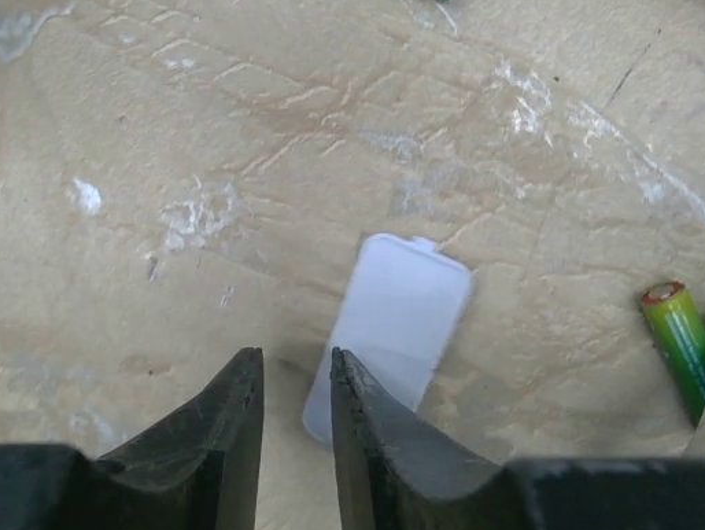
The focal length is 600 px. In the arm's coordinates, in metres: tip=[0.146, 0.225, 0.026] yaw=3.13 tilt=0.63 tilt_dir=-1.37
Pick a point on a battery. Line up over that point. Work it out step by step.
Battery: pixel (665, 302)
Where the gripper would land: (303, 347)
Error right in the picture: about 0.087 m
Error up in the picture: about 0.018 m
Picture right, in the arm's axes = (cos(yaw), sin(yaw)) = (cos(3.13), sin(3.13)) = (-1.000, 0.012)
Picture up, in the arm's axes = (-sin(yaw), cos(yaw)) = (-0.012, -1.000)
Move = error right * picture right + error up * picture up = 0.087 * (-1.000, 0.012) + 0.018 * (-0.012, -1.000) = (-0.087, -0.017) m
Target = tip + move = (0.146, 0.225) + (-0.087, -0.017) = (0.059, 0.208) m
Length of the move = sqrt((-0.087)^2 + (-0.017)^2) = 0.089 m
Lined up already (within 0.02 m)? 0.089 >= 0.02, so no
